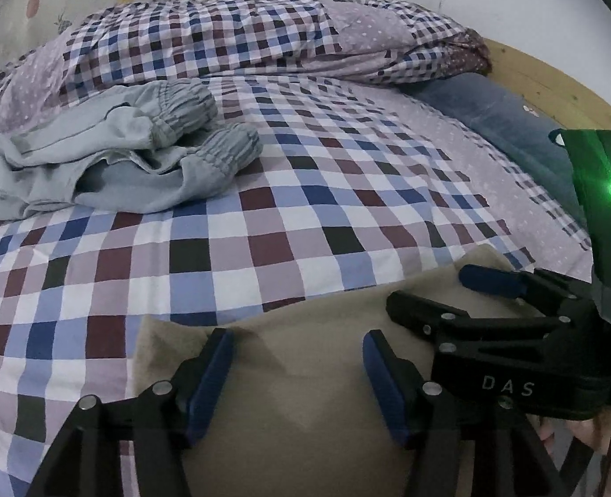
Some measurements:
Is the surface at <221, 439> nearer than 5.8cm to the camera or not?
no
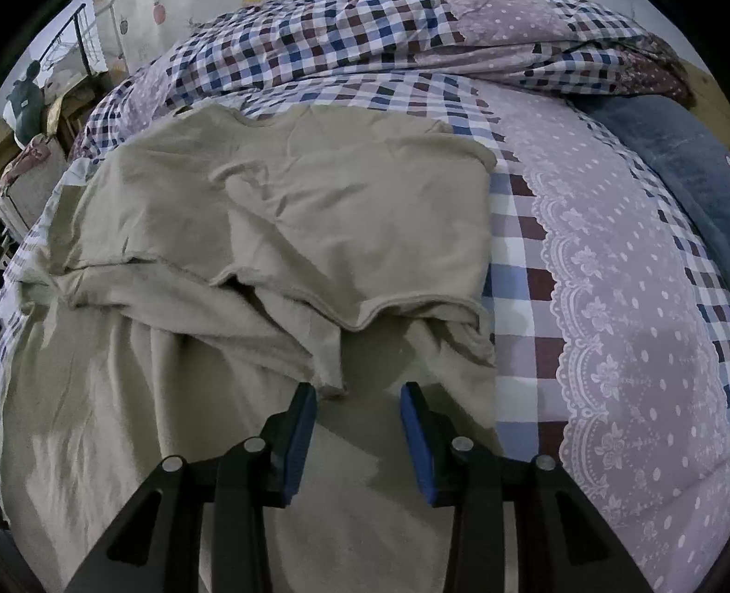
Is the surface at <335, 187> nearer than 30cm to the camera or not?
yes
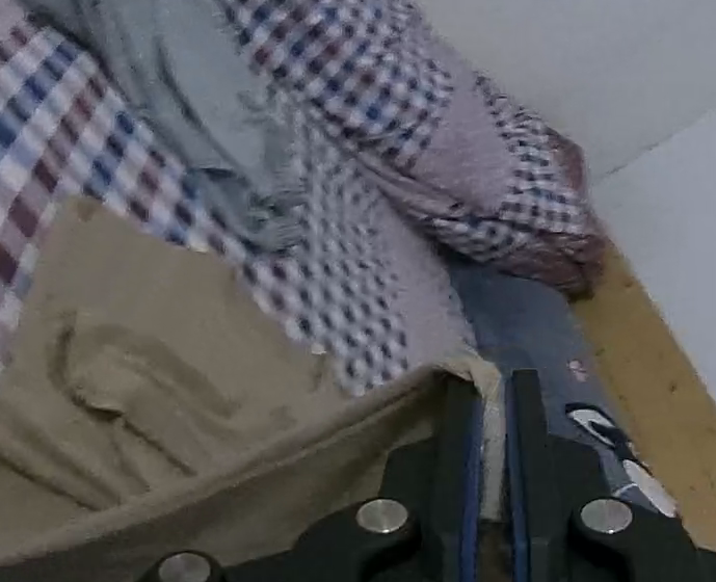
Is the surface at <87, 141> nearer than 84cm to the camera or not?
yes
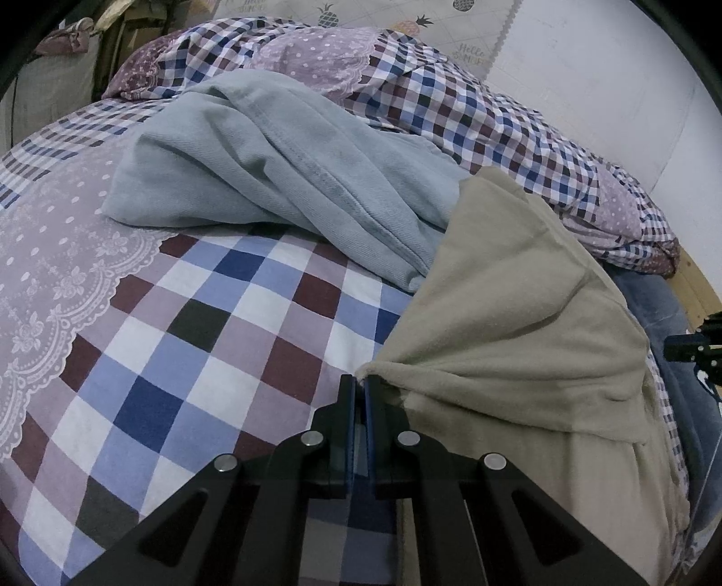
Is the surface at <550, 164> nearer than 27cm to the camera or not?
no
